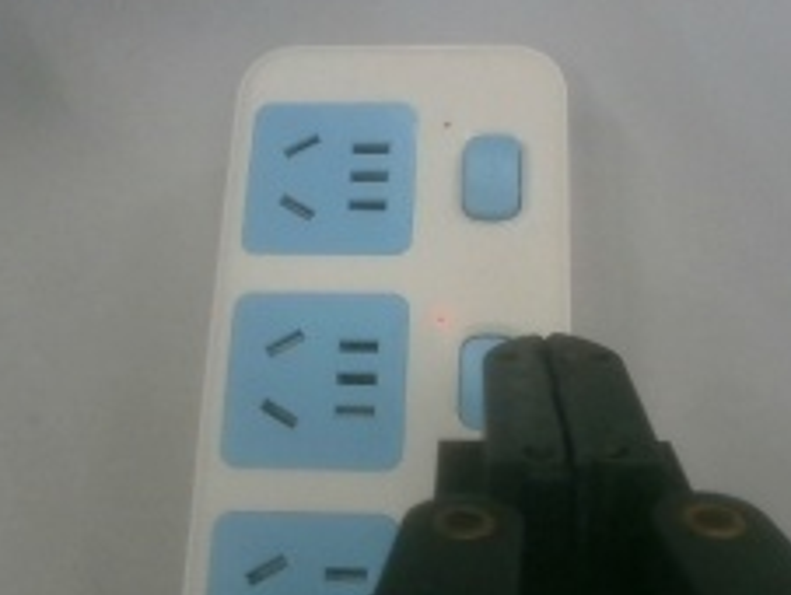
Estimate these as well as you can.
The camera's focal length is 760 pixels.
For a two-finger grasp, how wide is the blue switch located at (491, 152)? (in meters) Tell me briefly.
Somewhere near 0.011 m.
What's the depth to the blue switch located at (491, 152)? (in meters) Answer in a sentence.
The camera is 0.154 m from the blue switch located at (491, 152).
